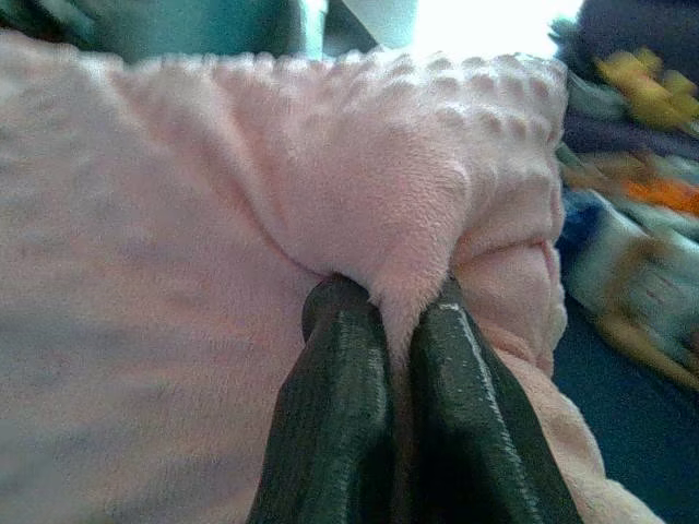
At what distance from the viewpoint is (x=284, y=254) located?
0.343 feet

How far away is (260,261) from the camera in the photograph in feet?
0.347

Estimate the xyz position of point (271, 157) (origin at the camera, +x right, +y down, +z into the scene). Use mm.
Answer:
(-21, -27, 115)

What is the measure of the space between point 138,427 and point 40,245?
0.059 metres

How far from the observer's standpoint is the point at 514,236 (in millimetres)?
113

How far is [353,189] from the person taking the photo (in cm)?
9.1

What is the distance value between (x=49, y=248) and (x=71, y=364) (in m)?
0.034

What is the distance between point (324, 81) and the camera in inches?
5.41

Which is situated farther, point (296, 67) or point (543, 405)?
point (296, 67)

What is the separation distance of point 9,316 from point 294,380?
81 millimetres

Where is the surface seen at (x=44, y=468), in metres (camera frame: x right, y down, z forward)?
(-0.063, 0.043, 0.090)

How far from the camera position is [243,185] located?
0.113m

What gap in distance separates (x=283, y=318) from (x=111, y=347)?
0.129ft

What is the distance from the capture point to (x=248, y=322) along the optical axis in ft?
0.327

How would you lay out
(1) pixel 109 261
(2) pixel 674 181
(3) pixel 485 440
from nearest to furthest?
(3) pixel 485 440
(1) pixel 109 261
(2) pixel 674 181

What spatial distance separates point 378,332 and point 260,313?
0.041 metres

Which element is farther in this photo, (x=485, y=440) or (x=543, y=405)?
(x=543, y=405)

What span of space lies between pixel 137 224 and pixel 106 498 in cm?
6.5

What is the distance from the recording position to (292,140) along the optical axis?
11.4 centimetres

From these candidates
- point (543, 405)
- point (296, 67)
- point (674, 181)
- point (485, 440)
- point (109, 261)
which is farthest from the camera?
point (674, 181)

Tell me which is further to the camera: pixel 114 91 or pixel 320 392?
pixel 114 91

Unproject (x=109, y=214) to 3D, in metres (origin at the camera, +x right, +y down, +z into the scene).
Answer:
(-0.066, -0.012, 0.119)

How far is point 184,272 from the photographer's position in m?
0.108
